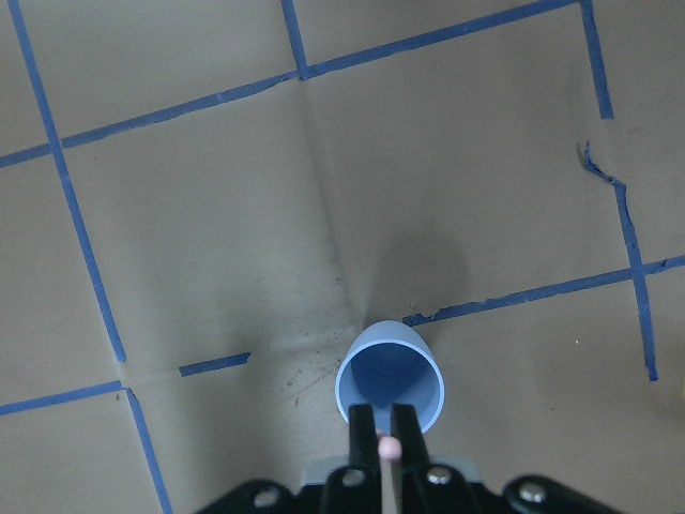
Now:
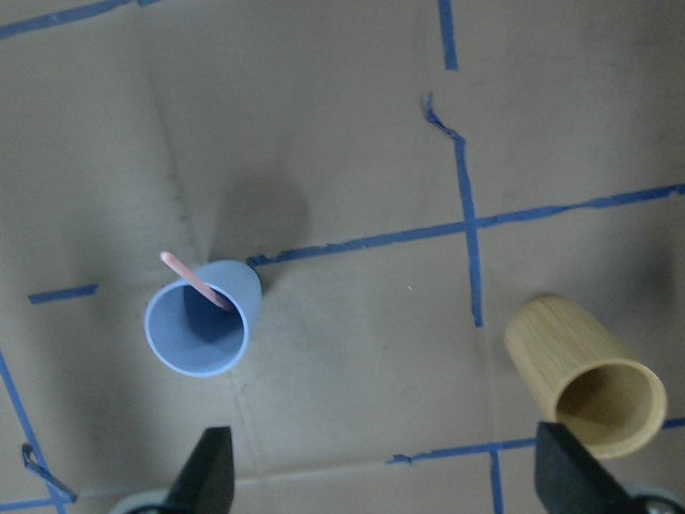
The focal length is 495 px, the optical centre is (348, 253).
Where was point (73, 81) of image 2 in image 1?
[237, 156]
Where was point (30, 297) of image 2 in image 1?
[181, 369]
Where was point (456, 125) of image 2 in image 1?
[616, 172]
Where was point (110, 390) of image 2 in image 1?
[257, 466]
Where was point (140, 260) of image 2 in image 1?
[294, 326]
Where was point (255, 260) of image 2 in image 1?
[412, 320]
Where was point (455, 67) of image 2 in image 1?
[611, 116]
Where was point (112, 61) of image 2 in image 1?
[276, 134]
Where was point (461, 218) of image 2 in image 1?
[627, 265]
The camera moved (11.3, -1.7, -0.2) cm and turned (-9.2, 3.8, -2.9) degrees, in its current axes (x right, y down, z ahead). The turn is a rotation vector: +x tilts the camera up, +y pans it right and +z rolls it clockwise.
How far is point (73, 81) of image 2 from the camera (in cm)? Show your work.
Match in image 1: (237, 156)
Lens distortion: small
With the camera's turn undone = (237, 156) rotated by (9.2, -3.8, 2.9) degrees = (203, 61)
Shift in x = 203 - 73 = 130 px
Pixels from centre = 203 - 348 = -145 px
Depth = (focal length * move right - pixels from centre * move ahead) / shift = (495 * 11.3 - (-145) * (-0.2)) / 130 = (5593.5 - 29) / 130 = 5564.5 / 130 = 42.8 cm
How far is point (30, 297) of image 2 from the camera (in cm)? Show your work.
Match in image 1: (181, 369)
Lens distortion: small
With the camera's turn undone = (181, 369) rotated by (9.2, -3.8, 2.9) degrees = (144, 280)
Shift in x = 144 - 30 = 114 px
Pixels from centre = 144 - 348 = -204 px
Depth = (focal length * move right - pixels from centre * move ahead) / shift = (495 * 11.3 - (-204) * (-0.2)) / 114 = (5593.5 - 40.8) / 114 = 5552.7 / 114 = 48.7 cm
